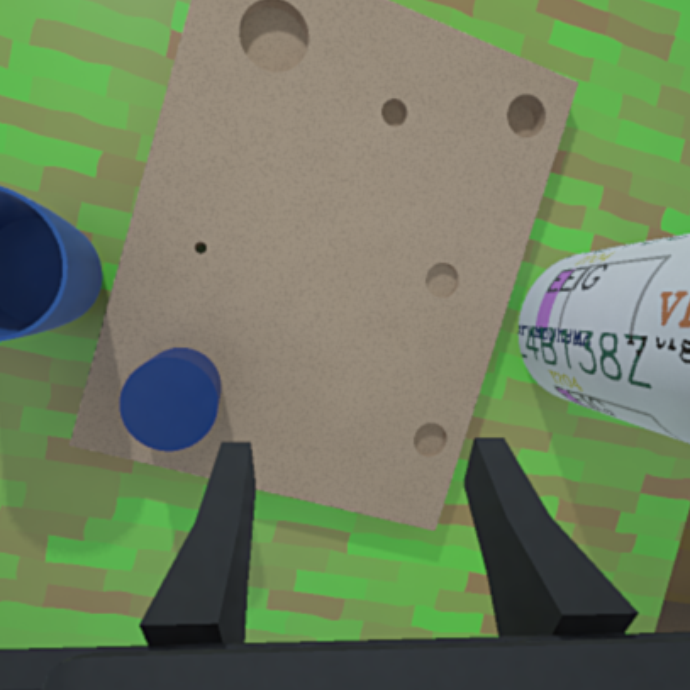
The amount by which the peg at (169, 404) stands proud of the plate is 3.7 centimeters.
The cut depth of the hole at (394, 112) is 0.6 centimeters.
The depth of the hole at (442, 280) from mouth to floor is 0.3 centimeters.
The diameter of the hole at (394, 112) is 1.1 centimeters.
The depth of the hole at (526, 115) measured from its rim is 0.9 centimeters.
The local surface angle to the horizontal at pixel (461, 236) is 0 deg.
